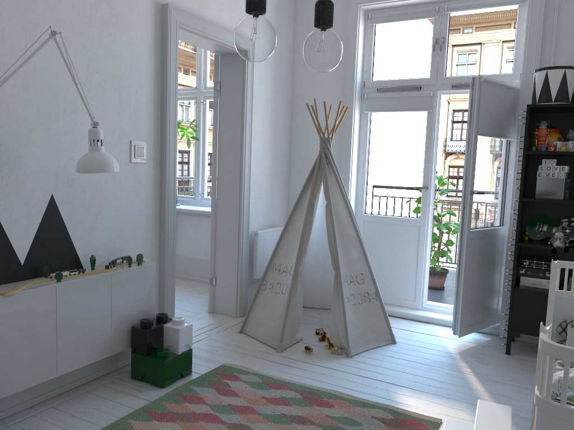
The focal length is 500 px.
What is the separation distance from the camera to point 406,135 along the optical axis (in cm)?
415

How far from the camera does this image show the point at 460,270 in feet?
11.4

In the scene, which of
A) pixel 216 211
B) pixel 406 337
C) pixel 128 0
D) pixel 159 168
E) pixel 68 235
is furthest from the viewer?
pixel 216 211

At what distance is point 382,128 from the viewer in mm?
4245

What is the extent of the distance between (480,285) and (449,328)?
1.59ft

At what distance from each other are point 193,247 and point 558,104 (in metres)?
3.53

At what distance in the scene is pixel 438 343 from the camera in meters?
3.55

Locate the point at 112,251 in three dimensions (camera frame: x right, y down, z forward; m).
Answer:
(-1.00, 0.18, 2.84)

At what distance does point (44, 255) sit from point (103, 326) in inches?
18.6

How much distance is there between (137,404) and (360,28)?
130 inches

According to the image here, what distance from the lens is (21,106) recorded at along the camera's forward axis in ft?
7.54

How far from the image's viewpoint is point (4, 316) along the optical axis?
213cm

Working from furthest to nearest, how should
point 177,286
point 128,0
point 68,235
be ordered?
1. point 177,286
2. point 128,0
3. point 68,235

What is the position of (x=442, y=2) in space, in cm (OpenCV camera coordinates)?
(123, -171, 392)

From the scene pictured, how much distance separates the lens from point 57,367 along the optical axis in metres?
2.38

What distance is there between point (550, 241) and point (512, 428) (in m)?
1.35

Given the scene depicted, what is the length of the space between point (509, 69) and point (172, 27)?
97.2 inches

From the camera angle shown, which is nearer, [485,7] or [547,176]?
[547,176]

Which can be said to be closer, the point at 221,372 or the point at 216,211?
the point at 221,372

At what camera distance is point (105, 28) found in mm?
2671

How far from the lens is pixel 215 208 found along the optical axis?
13.1 ft

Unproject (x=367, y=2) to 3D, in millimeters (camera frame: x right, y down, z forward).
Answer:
(661, -1769, 4055)

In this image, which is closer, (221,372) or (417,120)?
(221,372)
